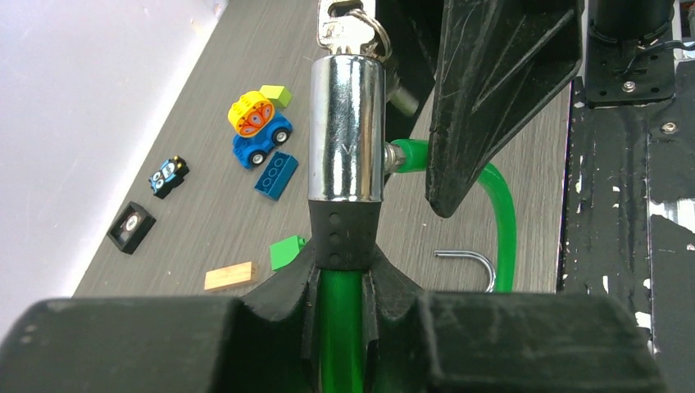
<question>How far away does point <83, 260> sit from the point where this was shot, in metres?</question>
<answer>0.621 metres, roughly.</answer>
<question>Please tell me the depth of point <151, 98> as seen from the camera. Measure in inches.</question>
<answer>Roughly 28.4 inches from the viewpoint.</answer>
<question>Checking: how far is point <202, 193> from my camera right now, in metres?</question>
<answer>It's about 0.565 metres away.</answer>
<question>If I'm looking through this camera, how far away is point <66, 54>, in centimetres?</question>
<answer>Its depth is about 59.5 centimetres.</answer>
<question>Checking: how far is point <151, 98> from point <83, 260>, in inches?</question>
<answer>Estimated: 13.3 inches.</answer>
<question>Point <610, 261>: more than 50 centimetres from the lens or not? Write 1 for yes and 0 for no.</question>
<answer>0</answer>
